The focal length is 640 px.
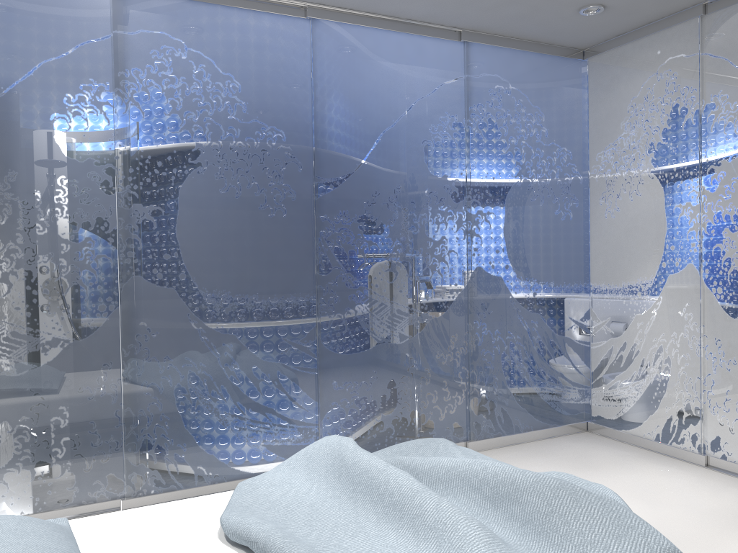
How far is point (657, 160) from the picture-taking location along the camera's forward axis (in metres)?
4.05

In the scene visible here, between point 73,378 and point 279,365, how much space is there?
41.8 inches

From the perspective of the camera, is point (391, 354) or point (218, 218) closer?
point (218, 218)

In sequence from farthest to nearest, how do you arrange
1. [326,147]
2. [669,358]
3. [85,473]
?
[669,358] > [326,147] > [85,473]

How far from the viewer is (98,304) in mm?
3235

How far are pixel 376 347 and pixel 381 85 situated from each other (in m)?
1.59

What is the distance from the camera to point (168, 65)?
11.0 ft

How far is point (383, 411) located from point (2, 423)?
2035 millimetres

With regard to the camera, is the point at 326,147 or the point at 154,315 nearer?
the point at 154,315

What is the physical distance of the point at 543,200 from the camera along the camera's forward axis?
4432 millimetres

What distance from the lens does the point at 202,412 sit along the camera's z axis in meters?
3.45

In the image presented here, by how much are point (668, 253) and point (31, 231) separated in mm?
3624

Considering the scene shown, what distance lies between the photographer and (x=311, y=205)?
3.72m

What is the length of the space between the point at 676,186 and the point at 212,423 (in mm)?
3093

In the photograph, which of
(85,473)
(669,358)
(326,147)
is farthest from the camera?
(669,358)

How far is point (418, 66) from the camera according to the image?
399cm

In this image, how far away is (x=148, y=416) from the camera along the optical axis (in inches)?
131

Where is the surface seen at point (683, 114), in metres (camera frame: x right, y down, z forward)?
(1.91, -0.99, 3.88)

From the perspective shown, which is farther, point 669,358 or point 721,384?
point 669,358

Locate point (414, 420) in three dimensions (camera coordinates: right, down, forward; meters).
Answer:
(0.29, 0.91, 4.02)

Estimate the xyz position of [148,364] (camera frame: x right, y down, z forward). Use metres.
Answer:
(-1.15, 0.46, 3.33)

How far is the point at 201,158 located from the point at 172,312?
32.8 inches

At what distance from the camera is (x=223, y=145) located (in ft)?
11.4
